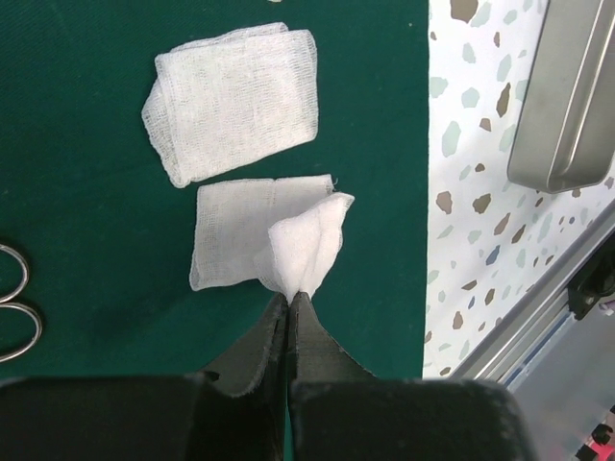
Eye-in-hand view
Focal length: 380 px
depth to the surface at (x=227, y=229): 16.5 cm
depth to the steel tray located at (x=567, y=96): 22.7 cm
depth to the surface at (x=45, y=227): 12.9 cm
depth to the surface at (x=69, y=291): 14.1 cm
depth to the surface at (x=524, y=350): 39.6 cm
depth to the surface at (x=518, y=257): 32.1 cm
